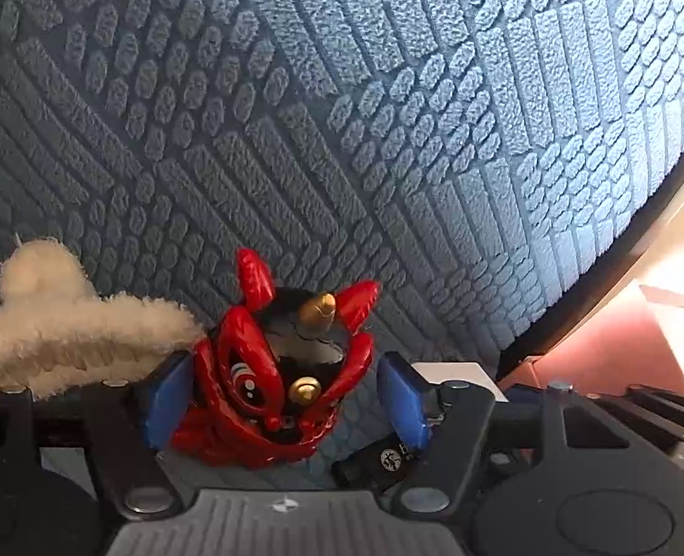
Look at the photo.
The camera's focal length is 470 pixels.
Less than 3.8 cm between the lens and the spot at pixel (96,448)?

No.

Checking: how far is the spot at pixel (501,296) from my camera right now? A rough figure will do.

Maybe 25 cm.

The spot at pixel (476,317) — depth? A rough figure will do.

I'd say 26 cm.

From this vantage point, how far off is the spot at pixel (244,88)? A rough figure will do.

I'd estimate 14 cm.

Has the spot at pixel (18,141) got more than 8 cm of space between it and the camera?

Yes.

